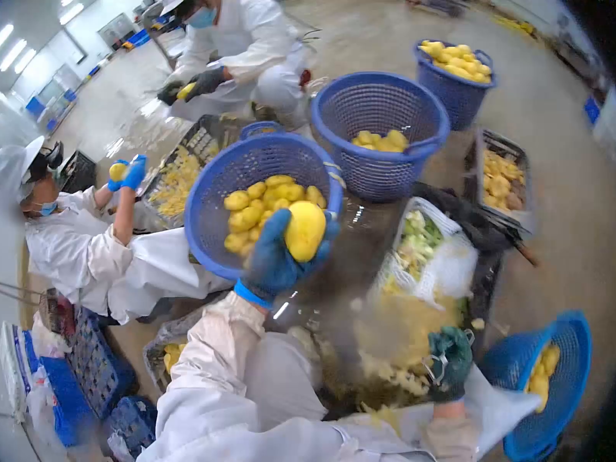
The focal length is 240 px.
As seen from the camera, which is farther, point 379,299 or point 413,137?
point 413,137

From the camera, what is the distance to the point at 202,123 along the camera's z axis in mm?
915

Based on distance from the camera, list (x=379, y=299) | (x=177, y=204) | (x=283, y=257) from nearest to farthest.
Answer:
1. (x=283, y=257)
2. (x=379, y=299)
3. (x=177, y=204)

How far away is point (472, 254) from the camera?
0.538 metres

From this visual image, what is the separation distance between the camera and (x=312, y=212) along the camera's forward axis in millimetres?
346

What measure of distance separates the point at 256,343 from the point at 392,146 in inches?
36.94

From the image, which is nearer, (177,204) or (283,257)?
(283,257)

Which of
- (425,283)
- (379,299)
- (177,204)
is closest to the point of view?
(425,283)

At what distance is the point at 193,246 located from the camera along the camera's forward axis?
0.628 m

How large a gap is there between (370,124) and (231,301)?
2.964ft

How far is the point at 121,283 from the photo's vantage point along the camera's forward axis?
20.84 inches

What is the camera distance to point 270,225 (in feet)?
1.114

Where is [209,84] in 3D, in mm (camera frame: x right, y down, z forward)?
(-310, -485, 616)

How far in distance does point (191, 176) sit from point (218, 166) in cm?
27.6

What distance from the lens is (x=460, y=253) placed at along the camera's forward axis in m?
0.546

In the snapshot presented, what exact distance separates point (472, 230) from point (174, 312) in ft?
4.182

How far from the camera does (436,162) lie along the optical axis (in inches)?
32.01

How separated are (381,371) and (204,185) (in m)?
0.716

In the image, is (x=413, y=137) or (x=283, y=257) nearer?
(x=283, y=257)

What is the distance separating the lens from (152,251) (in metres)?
0.524

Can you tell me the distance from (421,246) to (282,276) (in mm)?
425

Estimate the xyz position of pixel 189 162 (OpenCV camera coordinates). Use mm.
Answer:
(-497, -298, 887)

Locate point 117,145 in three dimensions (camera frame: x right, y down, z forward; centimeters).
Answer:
(-664.8, -312.0, 595.9)
